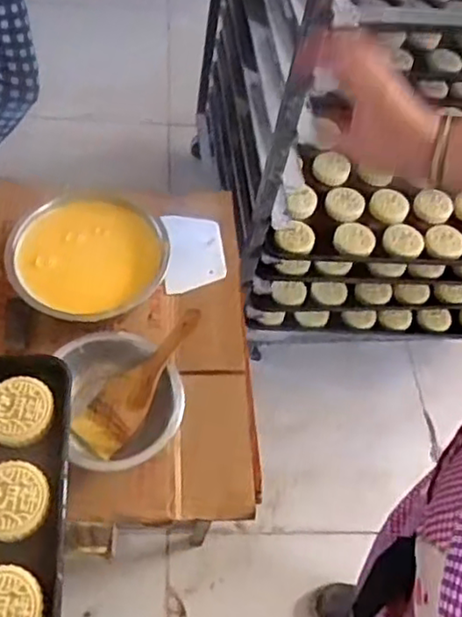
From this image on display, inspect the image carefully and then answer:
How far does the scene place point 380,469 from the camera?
1450mm

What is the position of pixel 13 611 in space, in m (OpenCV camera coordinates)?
(-0.193, 0.264, 0.574)

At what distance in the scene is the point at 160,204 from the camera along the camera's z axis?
1.05 m

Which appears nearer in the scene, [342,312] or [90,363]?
[90,363]

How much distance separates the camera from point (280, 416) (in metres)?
1.46

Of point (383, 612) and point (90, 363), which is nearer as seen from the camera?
point (383, 612)

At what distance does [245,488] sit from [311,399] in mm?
678

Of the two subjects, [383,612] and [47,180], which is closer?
[383,612]

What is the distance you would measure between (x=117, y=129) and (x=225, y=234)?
99.0 centimetres

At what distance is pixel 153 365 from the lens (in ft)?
2.75

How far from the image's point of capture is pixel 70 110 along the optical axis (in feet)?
5.95

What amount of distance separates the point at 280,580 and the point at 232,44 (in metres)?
1.17

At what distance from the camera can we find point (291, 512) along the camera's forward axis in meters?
1.37

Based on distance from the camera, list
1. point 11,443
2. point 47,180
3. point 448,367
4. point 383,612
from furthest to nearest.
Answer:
point 47,180 → point 448,367 → point 11,443 → point 383,612

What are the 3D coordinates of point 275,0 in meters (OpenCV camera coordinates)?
(0.083, -0.572, 1.138)

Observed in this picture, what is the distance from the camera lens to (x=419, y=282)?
1.28m

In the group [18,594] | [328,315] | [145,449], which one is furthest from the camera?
[328,315]

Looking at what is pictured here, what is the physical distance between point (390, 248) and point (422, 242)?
0.06 metres

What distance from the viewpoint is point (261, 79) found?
122.9 cm

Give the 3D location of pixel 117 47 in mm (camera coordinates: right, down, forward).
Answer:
(-397, -916, 2136)

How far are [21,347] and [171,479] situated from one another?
0.29 meters

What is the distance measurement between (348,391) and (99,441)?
824 millimetres

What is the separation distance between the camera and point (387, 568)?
0.51 metres
